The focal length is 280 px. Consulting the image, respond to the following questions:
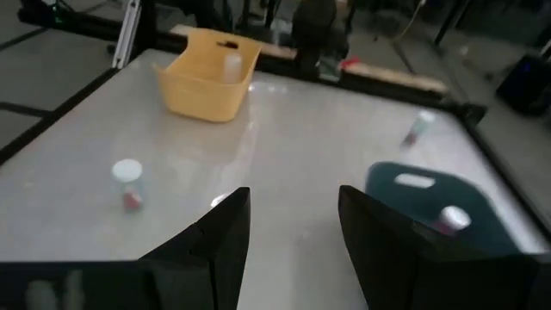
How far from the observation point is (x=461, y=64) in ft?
11.853

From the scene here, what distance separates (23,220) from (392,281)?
0.359 meters

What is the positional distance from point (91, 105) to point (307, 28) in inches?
16.38

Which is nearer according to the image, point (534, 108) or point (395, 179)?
point (395, 179)

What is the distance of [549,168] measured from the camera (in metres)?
2.074

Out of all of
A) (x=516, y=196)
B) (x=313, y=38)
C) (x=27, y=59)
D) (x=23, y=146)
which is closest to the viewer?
(x=23, y=146)

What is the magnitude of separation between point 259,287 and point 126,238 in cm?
14.7

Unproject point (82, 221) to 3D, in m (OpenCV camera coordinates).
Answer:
(-0.202, 0.071, 0.293)

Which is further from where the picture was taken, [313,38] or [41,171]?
[313,38]

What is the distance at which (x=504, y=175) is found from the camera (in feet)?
1.585

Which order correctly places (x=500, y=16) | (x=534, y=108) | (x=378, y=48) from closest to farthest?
(x=534, y=108) < (x=378, y=48) < (x=500, y=16)

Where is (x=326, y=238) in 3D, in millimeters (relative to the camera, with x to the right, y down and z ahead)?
(64, 100, 333)

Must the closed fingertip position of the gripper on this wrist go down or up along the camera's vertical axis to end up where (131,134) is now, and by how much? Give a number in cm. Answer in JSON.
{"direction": "up", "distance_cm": 4.7}

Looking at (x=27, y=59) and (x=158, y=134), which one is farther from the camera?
(x=27, y=59)

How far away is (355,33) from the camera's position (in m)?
3.777

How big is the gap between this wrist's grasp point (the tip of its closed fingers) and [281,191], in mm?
269

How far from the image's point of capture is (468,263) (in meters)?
0.046

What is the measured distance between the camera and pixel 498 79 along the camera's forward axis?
11.217 ft

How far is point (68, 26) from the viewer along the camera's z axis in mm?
618

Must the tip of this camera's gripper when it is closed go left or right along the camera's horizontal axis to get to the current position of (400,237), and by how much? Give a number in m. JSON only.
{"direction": "right", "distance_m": 0.020}

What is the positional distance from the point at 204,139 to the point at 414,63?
3509 mm

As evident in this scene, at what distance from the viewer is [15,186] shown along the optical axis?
0.310 meters

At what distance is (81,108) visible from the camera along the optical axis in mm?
431

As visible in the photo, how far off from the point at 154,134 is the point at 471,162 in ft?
1.807

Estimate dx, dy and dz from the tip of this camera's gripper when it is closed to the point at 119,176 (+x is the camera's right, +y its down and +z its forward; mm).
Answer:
(-163, 3, 166)

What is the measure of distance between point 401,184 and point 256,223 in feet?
0.610

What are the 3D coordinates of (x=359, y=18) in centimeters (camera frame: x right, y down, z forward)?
(136.5, -215.1, 441.5)
